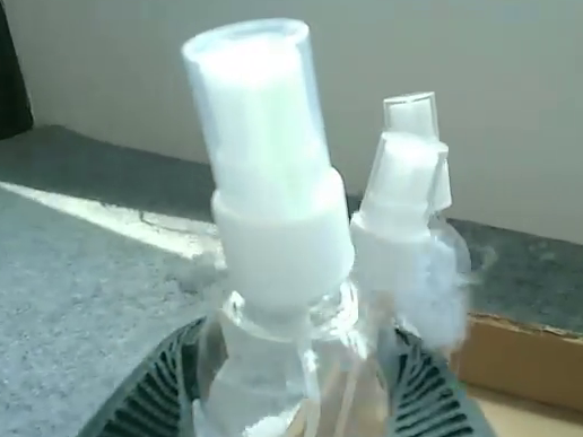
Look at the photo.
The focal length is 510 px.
For this image, is the camera closer to the spot at pixel column 579, row 354 or not, when compared with the pale wall at column 530, row 67? Yes or no?
Answer:
Yes
What depth would a depth sensor at the camera report for the spot at pixel column 559, row 139?
Answer:
Approximately 339 mm
depth from camera for the spot at pixel column 522, row 104
Answer:
Approximately 344 mm
What distance is the spot at pixel column 346, row 55 from the camera at?
Answer:
Approximately 402 mm
